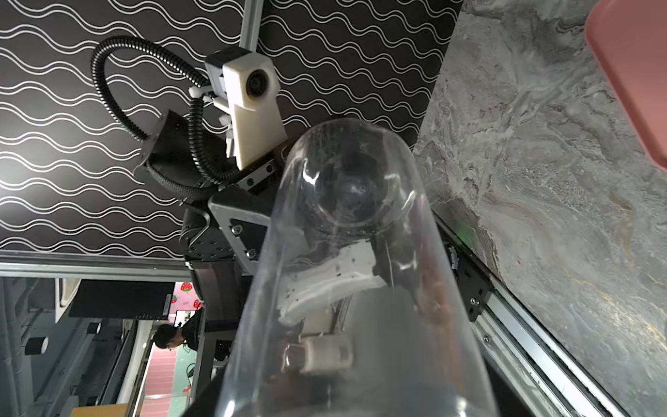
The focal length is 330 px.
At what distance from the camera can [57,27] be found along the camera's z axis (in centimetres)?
53.8

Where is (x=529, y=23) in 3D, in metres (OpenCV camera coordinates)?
(0.296, -0.260, 0.449)

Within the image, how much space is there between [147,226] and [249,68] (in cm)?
58.8

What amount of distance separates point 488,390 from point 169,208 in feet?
2.42

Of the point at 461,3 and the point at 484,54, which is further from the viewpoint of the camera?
the point at 461,3

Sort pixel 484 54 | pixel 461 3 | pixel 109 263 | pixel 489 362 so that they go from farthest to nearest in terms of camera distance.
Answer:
pixel 109 263 → pixel 461 3 → pixel 484 54 → pixel 489 362

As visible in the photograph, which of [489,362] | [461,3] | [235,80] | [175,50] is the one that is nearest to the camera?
[235,80]

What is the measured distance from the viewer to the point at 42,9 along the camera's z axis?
1.720ft

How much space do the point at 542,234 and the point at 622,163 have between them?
12.0cm

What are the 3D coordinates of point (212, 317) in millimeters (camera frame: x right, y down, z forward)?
(-170, 144, 491)

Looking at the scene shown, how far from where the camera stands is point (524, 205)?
43.9 centimetres

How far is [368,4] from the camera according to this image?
0.63m

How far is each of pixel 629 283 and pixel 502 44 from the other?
37.2 centimetres

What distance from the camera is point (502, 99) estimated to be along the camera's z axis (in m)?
0.49

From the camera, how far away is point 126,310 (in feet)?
2.73

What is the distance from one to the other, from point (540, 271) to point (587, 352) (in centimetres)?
9.4

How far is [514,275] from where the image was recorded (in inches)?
17.58

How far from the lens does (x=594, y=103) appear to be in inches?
13.98

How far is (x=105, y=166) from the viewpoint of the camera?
646 mm

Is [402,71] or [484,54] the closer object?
[484,54]

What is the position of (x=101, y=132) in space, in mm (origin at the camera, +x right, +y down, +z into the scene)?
(-418, -131, 619)

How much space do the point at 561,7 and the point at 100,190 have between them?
829 millimetres

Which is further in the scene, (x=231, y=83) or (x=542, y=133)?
(x=542, y=133)
